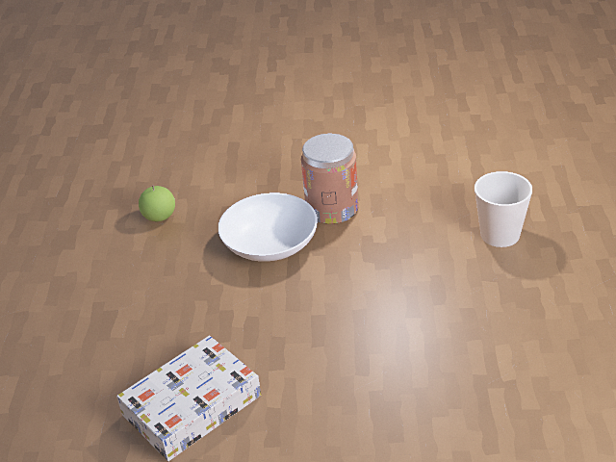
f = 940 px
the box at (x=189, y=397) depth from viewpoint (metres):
1.24
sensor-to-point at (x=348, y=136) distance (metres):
1.76
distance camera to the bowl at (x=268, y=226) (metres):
1.56
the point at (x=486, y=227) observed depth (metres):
1.47
